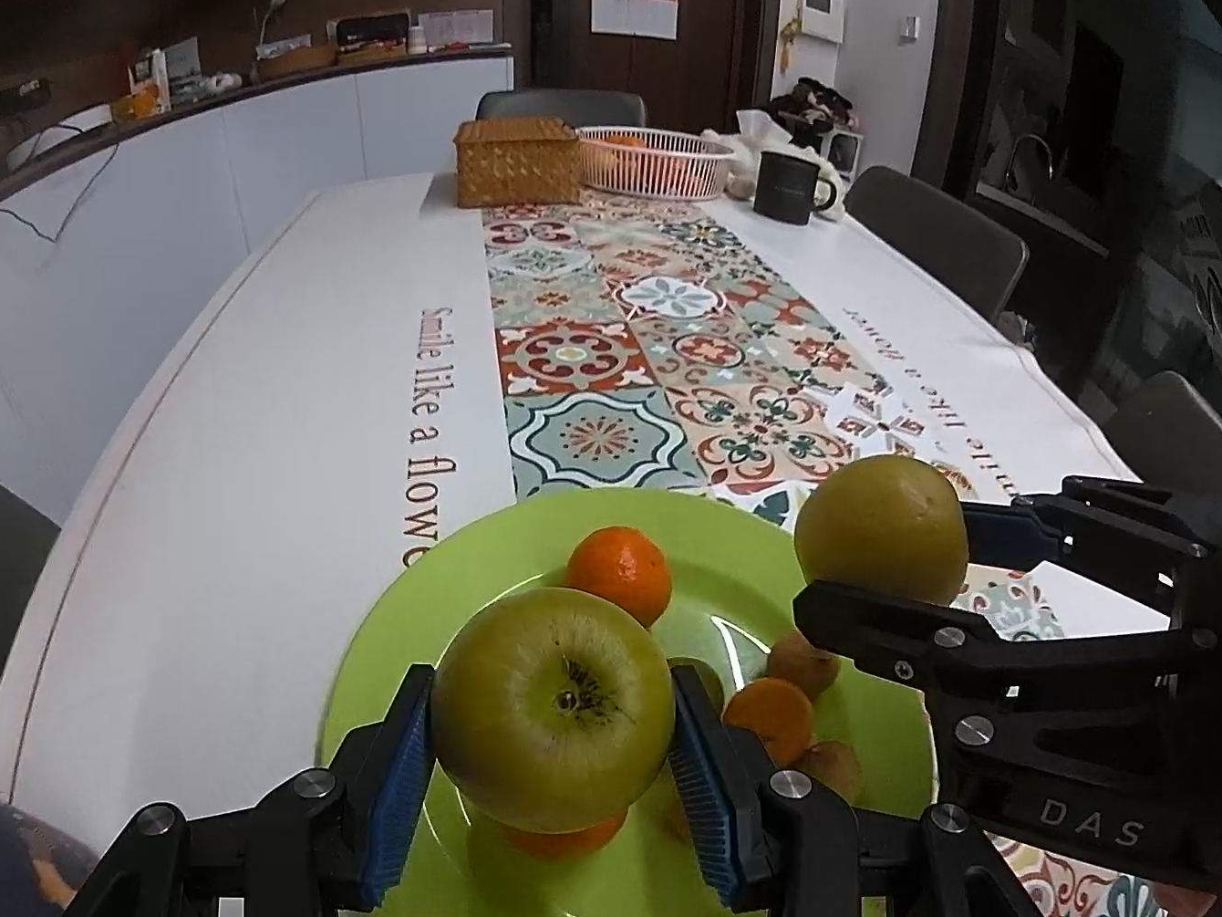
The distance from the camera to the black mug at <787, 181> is sixty centimetres.
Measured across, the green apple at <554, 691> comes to five centimetres.
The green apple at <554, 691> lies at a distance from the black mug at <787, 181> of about seventy-eight centimetres.
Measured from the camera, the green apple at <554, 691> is ten centimetres away.
